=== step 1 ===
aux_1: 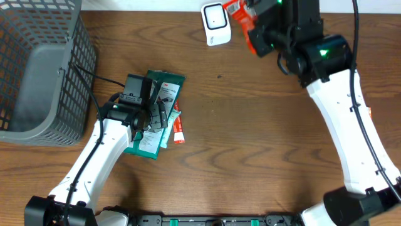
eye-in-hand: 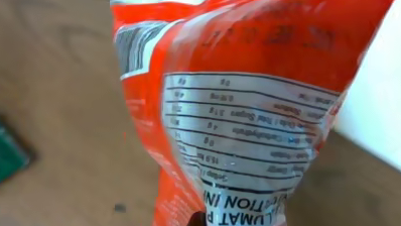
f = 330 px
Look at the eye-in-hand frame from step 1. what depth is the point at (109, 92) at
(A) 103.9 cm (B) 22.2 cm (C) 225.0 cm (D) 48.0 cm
D
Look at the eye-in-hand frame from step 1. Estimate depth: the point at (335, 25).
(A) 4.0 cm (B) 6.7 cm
B
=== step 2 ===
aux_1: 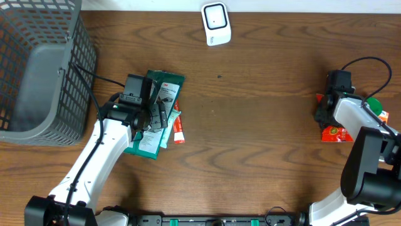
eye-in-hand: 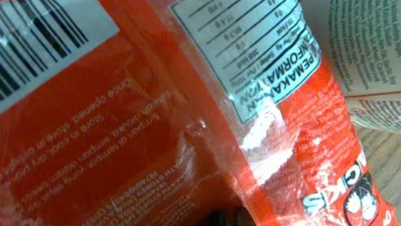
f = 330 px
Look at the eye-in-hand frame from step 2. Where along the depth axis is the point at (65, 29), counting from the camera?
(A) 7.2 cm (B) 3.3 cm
A
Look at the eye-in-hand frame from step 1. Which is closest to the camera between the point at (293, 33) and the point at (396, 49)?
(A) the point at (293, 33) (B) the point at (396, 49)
A
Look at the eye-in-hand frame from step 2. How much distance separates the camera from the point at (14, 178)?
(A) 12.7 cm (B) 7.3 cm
B
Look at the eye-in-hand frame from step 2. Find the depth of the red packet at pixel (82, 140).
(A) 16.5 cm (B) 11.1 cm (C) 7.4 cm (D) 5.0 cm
C
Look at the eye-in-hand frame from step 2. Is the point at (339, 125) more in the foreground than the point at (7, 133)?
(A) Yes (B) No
B
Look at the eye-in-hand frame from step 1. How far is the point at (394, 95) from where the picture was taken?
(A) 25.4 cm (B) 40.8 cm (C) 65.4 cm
B
